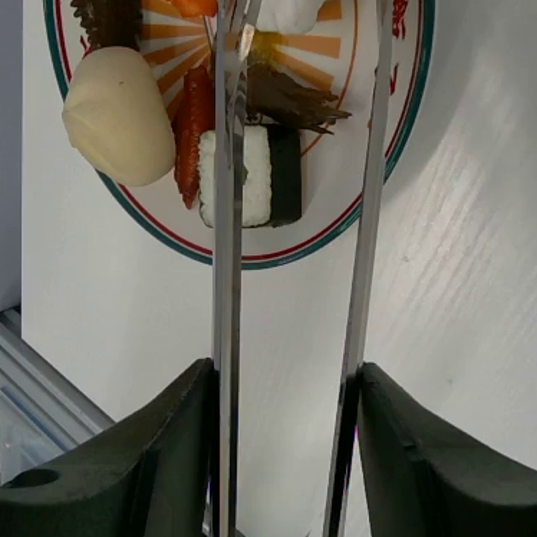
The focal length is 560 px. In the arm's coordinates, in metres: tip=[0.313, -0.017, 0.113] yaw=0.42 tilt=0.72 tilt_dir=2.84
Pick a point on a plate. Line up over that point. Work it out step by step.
Plate: pixel (333, 56)
Spot straight below the gripper: (431, 267)
Offset right in the picture ≈ -0.046 m
Offset up in the picture ≈ 0.079 m
Picture right, in the arm's axes = (cos(yaw), sin(yaw)) = (cos(0.42), sin(0.42)) = (0.913, 0.408)
Picture up, in the arm's axes = (-sin(yaw), cos(yaw)) = (-0.408, 0.913)
Move = offset right × picture right + offset up × picture up = -0.046 × (0.913, 0.408) + 0.079 × (-0.408, 0.913) = (-0.074, 0.053) m
Goal = tip + move = (0.313, -0.017) + (-0.074, 0.053) = (0.239, 0.036) m
Distance to move = √((-0.074)² + 0.053²) = 0.091 m
Lined up already (within 0.02 m)? 0.091 ≥ 0.02, so no
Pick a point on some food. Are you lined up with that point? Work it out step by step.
Food: pixel (117, 124)
Spot straight below the gripper: (431, 267)
Offset right in the picture ≈ -0.120 m
Offset up in the picture ≈ 0.053 m
Picture right, in the arm's axes = (cos(yaw), sin(yaw)) = (cos(0.42), sin(0.42)) = (0.913, 0.408)
Picture up, in the arm's axes = (-sin(yaw), cos(yaw)) = (-0.408, 0.913)
Move = offset right × picture right + offset up × picture up = -0.120 × (0.913, 0.408) + 0.053 × (-0.408, 0.913) = (-0.131, -0.001) m
Goal = tip + move = (0.313, -0.017) + (-0.131, -0.001) = (0.182, -0.018) m
Distance to move = √((-0.131)² + (-0.001)²) = 0.131 m
Lined up (within 0.02 m)? 0.131 ≥ 0.02, so no
